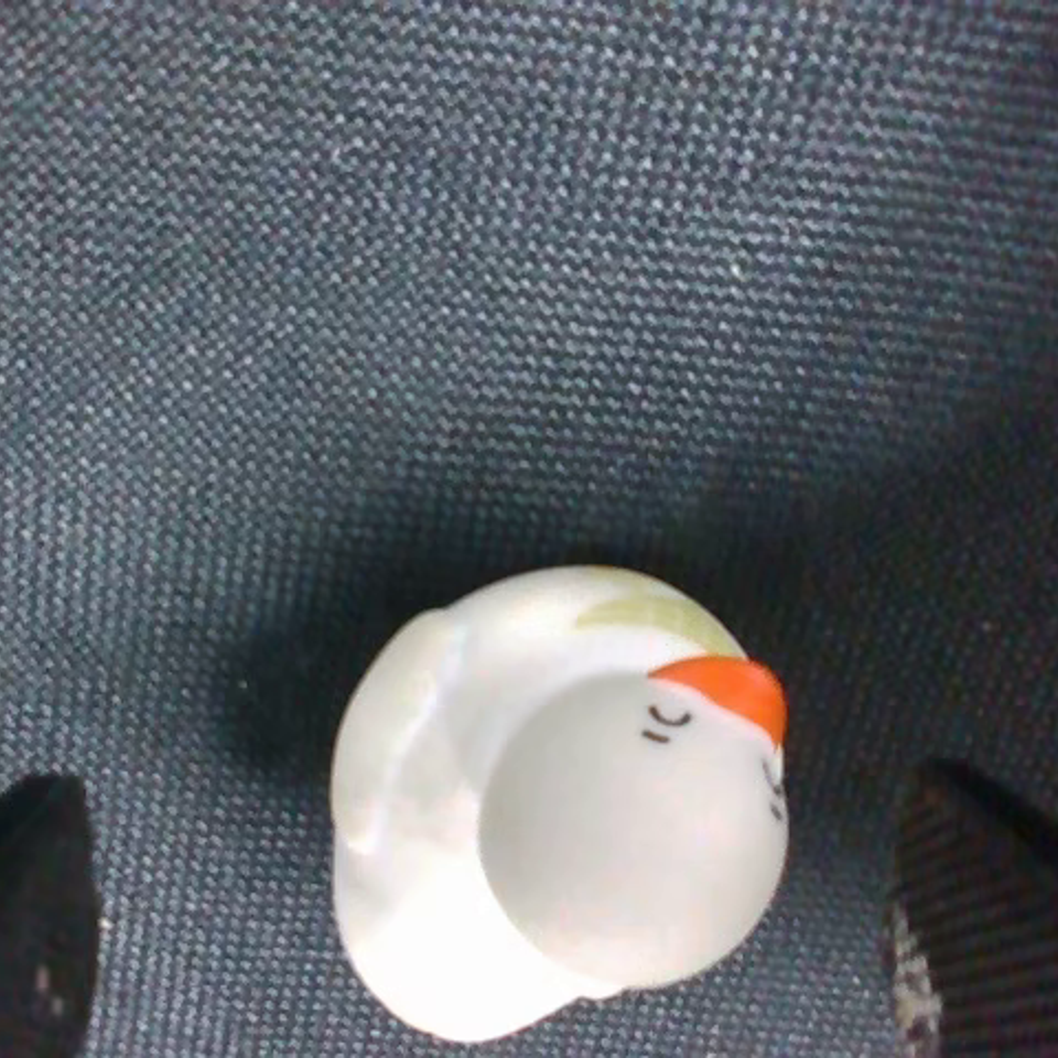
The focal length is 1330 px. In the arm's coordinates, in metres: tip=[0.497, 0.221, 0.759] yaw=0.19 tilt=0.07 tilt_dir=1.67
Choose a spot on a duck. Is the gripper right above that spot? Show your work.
Duck: at (558, 818)
Where the gripper would land: (486, 863)
Gap right in the image ≈ 0.007 m
Gap up in the image ≈ 0.008 m
Image right, in the arm's axes = (cos(yaw), sin(yaw)) = (cos(0.19), sin(0.19)) = (0.982, 0.189)
Image up, in the arm's axes = (-sin(yaw), cos(yaw)) = (-0.189, 0.982)
Move = gap right · image right + gap up · image up = 0.007 · (0.982, 0.189) + 0.008 · (-0.189, 0.982) = (0.005, 0.009) m
Target = tip + move = (0.497, 0.221) + (0.005, 0.009) = (0.502, 0.230) m
Length of the move = √(0.005² + 0.009²) = 0.010 m
Lined up (within 0.02 m)? 0.010 < 0.02, so yes
